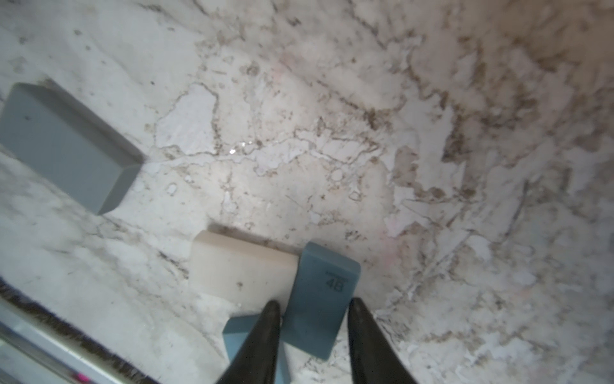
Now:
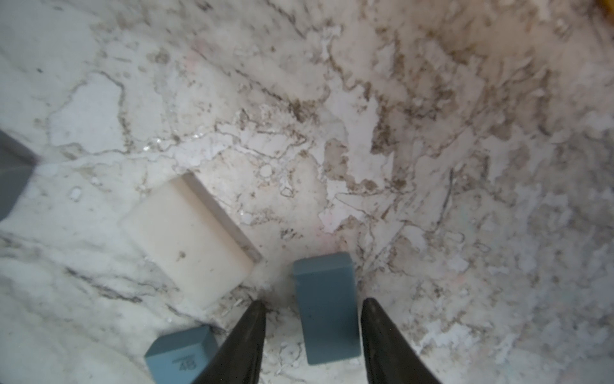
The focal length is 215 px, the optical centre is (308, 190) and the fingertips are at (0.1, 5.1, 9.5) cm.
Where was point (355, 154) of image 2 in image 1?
[426, 162]
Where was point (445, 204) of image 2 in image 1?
[516, 216]
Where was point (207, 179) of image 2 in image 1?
[283, 180]
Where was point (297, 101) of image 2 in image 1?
[373, 110]
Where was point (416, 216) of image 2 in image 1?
[484, 226]
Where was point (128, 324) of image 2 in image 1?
[204, 305]
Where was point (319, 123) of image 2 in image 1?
[392, 131]
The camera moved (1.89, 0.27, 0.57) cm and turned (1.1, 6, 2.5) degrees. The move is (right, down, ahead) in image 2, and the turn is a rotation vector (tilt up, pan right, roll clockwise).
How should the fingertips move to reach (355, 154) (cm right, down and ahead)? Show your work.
Same point in image 1: (426, 162)
Lens distortion: small
With the camera's turn undone = (426, 162) rotated by (-1.1, -6, -2.5) degrees = (397, 163)
Parallax in x = 397 − 355 = 42 px
Pixels from centre = 397 − 308 = 89 px
Depth = (focal length × move right − pixels from centre × move ahead) / parallax = (215 × 1.89 − 89 × 0.57) / 42 = (406.35 − 50.73) / 42 = 355.62 / 42 = 8.5 cm
Right of the camera = (x − centre x) × depth / focal length = (355 − 308) × 8.5 / 215 = 1.9 cm
Down from the camera = (y − centre y) × depth / focal length = (154 − 190) × 8.5 / 215 = -1.4 cm
Offset = (right, down, depth) − fingertips = (1.9, -1.4, 8.5) − (0.1, 5.1, 9.5) = (1.8, -6.5, -1.0) cm
Between the fingers? no
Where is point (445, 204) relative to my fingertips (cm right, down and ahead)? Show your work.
Same point in image 1: (516, 216)
Lens distortion: small
With the camera's turn undone = (516, 216) rotated by (-1.1, -6, -2.5) degrees = (478, 210)
Parallax in x = 478 − 445 = 33 px
Pixels from centre = 478 − 308 = 170 px
Depth = (focal length × move right − pixels from centre × move ahead) / parallax = (215 × 1.89 − 170 × 0.57) / 33 = (406.35 − 96.9) / 33 = 309.45 / 33 = 9.4 cm
Right of the camera = (x − centre x) × depth / focal length = (445 − 308) × 9.4 / 215 = 6.0 cm
Down from the camera = (y − centre y) × depth / focal length = (204 − 190) × 9.4 / 215 = 0.6 cm
Offset = (right, down, depth) − fingertips = (6.0, 0.6, 9.4) − (0.1, 5.1, 9.5) = (5.9, -4.5, -0.1) cm
Between the fingers? no
